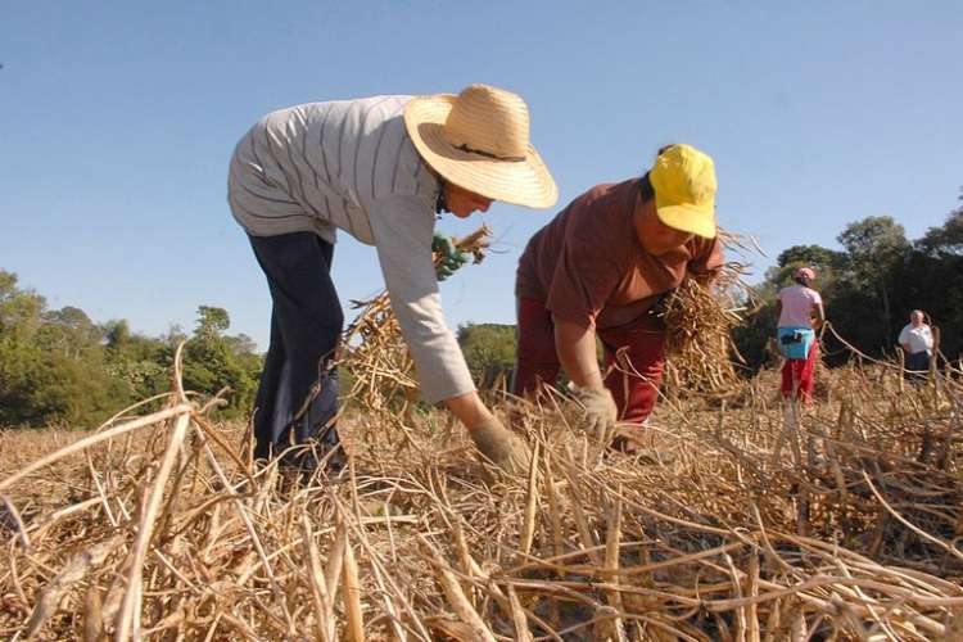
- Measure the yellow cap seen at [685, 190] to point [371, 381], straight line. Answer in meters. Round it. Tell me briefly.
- The distance is about 1.0m.
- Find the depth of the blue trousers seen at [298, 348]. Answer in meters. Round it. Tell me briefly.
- The depth is 2.8m.
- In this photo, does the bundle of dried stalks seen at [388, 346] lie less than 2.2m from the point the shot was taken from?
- No.
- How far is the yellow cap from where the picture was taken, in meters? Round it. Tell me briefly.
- It's 2.8m away.
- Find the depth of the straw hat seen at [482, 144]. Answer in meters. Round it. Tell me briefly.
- I'd estimate 2.6m.
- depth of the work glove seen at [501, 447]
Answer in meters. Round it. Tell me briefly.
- It's 2.5m away.
